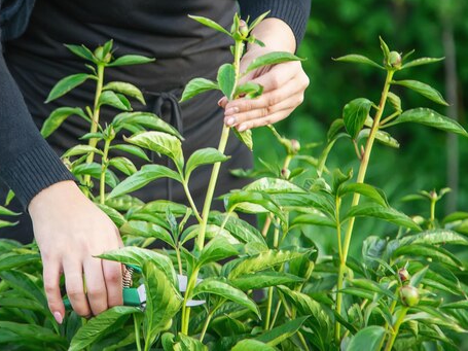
Question: If I drew a straight line from the plant stem seen at (360, 179) to the pruning shears seen at (142, 291), how long would it be? Reply in plain English.
Answer: Around 0.28 metres.

Question: Width across the pruning shears seen at (142, 291), please. Reply in plain English.
Answer: Approximately 0.05 metres.

Question: The plant stem seen at (360, 179) less wide than 0.02 metres? True or false?
Answer: true

